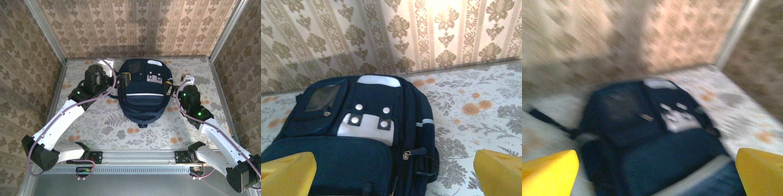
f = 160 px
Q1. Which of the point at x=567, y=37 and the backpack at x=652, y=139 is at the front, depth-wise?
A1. The backpack at x=652, y=139.

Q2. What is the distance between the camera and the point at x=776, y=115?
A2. 67.5 cm.

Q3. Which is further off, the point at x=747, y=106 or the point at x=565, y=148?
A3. The point at x=747, y=106.

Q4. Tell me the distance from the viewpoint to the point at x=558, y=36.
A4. 42.9 cm.

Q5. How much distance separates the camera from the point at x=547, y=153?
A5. 38.8 cm.

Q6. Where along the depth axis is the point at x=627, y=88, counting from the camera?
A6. 43.7 cm.

